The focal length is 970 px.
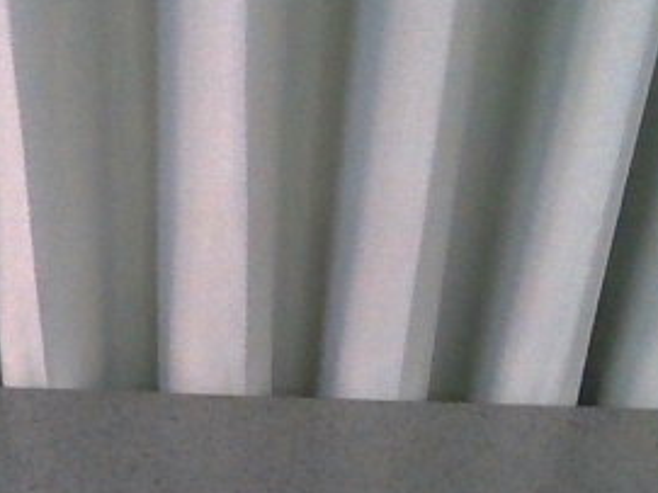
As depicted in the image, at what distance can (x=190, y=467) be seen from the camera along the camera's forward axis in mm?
568

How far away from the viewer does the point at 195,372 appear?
2.130 ft

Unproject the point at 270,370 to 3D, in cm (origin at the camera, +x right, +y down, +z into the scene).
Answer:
(-4.0, 8.5, 66.7)

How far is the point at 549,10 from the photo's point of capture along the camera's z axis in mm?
597

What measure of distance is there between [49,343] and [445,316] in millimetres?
265

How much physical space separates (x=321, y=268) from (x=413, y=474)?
15.3 centimetres

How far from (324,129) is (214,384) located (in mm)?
183

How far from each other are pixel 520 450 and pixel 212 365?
20.3cm

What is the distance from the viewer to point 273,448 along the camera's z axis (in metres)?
0.597

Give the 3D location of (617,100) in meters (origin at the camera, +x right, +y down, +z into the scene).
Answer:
(0.155, -0.078, 0.576)

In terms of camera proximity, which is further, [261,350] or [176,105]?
[261,350]

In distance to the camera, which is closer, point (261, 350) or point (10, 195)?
point (10, 195)

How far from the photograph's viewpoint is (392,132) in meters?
0.584

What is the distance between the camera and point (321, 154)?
24.67 inches

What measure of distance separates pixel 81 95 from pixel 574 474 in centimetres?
37.2

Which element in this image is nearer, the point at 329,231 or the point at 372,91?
the point at 372,91

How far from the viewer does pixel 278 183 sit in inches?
23.60

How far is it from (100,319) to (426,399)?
0.229 meters

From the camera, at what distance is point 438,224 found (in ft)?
2.002

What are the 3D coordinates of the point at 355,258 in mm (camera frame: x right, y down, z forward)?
(15, 8, 625)

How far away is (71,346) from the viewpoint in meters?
0.638
